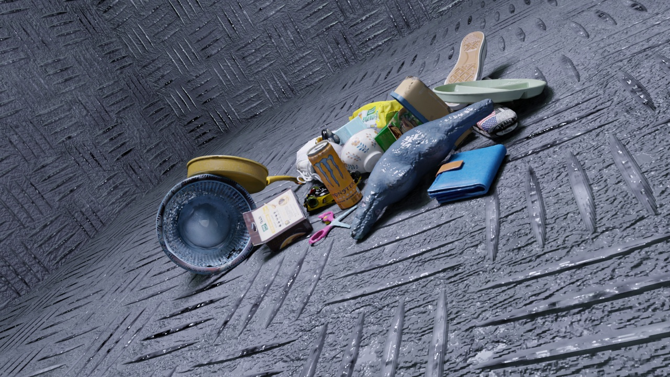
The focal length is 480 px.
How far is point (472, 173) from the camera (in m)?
0.806
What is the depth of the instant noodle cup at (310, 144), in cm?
148.5
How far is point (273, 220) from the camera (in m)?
1.034
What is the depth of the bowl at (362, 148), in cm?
113.0
